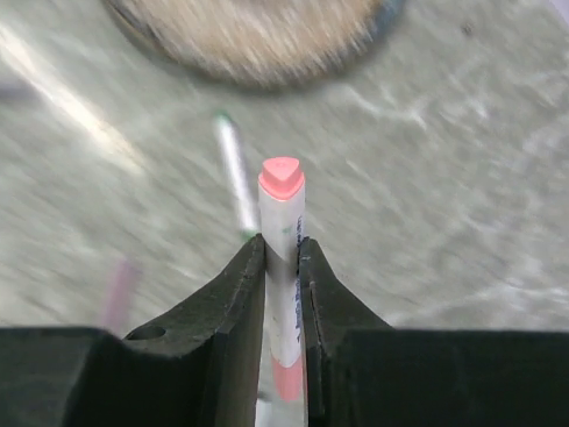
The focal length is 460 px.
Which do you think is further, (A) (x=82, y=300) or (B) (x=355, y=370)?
(A) (x=82, y=300)

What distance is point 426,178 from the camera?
0.392 m

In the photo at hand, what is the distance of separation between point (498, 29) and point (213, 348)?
1.515 feet

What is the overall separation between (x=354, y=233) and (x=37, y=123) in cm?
25.0

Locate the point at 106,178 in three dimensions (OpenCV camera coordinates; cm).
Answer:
(-12.8, -2.5, 33.2)

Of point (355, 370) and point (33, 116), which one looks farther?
point (33, 116)

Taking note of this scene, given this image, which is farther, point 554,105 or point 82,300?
point 554,105

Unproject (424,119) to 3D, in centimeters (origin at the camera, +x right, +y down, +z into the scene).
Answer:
(12.3, -8.3, 39.7)

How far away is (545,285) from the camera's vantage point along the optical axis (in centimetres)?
41.1

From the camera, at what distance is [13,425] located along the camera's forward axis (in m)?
0.032

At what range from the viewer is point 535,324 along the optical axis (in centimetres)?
40.5

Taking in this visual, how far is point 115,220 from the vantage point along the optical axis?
33.1 centimetres

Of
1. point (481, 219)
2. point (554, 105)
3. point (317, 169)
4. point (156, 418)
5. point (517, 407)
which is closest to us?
point (517, 407)

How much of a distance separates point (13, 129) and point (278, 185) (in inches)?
10.89

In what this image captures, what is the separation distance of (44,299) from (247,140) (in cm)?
18.2

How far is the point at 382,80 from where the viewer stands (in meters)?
0.391

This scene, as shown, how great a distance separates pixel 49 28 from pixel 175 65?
9.2cm

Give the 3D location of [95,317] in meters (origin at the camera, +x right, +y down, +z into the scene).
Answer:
(-0.131, 0.072, 0.323)

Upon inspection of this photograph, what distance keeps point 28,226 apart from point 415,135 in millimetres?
310

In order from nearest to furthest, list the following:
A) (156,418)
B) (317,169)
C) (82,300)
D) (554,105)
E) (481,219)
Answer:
1. (156,418)
2. (82,300)
3. (317,169)
4. (481,219)
5. (554,105)

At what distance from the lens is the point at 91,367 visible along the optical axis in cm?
3.6

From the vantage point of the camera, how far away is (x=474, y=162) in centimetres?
40.5

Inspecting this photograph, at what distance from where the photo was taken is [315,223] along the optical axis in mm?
365
